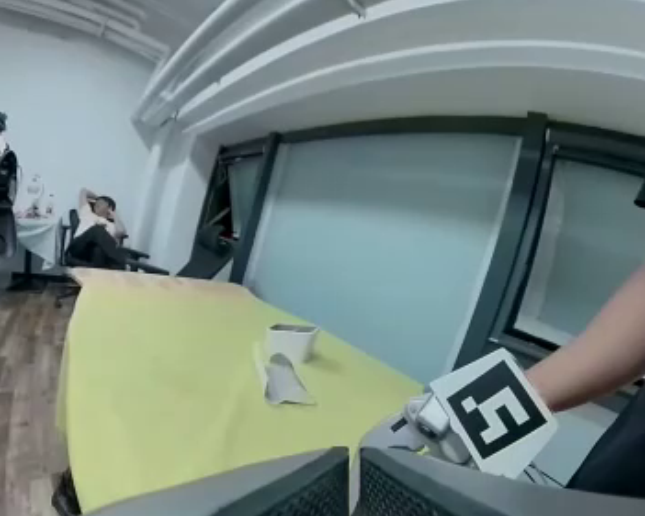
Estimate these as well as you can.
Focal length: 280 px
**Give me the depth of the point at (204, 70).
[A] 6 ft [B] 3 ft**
A

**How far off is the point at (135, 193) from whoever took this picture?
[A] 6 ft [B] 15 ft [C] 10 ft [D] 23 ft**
C

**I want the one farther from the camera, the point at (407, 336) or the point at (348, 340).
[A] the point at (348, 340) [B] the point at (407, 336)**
A

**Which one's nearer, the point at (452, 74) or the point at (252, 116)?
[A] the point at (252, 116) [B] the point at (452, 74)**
B

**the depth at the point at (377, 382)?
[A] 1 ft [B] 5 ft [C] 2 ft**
C

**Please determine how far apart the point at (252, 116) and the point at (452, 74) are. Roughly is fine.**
5 ft

